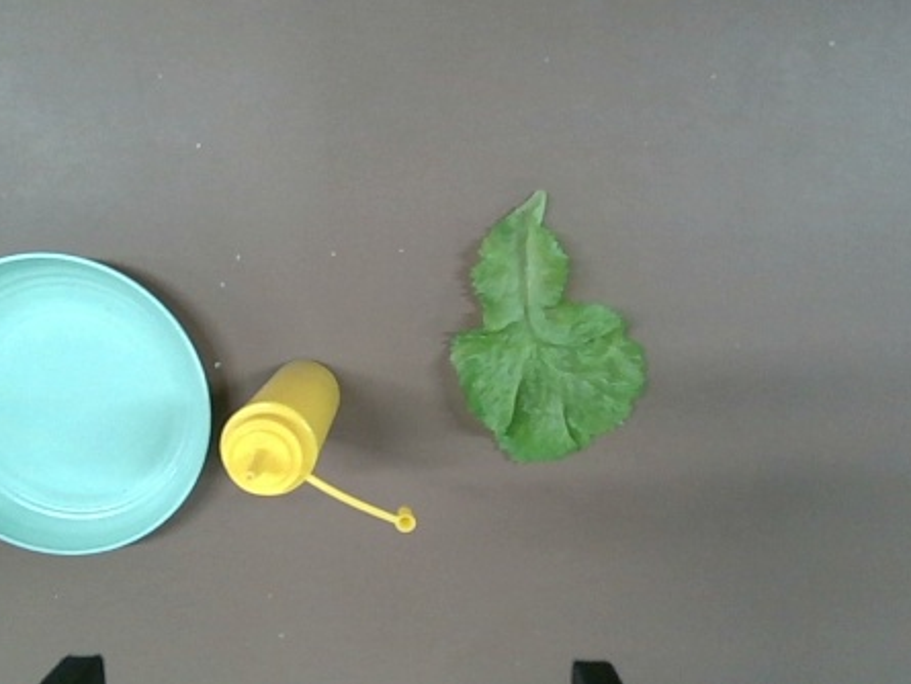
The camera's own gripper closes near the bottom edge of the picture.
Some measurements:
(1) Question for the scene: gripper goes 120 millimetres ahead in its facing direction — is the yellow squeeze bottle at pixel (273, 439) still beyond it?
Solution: yes
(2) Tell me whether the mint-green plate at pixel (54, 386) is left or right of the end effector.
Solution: That's left.
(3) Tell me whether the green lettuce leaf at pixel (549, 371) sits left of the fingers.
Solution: no
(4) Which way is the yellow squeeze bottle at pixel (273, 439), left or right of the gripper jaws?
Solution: For the yellow squeeze bottle at pixel (273, 439), it's left.
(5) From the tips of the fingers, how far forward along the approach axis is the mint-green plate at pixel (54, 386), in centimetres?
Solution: The mint-green plate at pixel (54, 386): 36.5 centimetres.
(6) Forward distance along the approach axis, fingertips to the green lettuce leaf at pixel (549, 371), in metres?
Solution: Roughly 0.354 metres.
